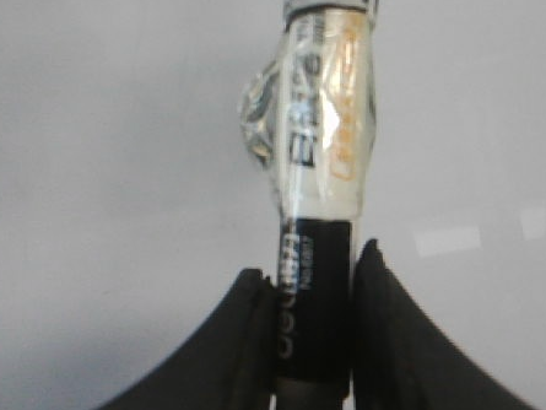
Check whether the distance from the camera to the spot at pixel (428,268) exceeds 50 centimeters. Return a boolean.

False

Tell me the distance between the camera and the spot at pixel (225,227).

25.8 centimeters.

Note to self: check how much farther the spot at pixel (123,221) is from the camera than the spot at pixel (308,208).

14.2 centimeters.

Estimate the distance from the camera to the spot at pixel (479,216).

26.5 centimeters.

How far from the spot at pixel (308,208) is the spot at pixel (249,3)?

12.4 centimeters.

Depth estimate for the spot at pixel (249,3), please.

21.2 centimeters.

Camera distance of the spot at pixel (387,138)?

24.3 centimeters.

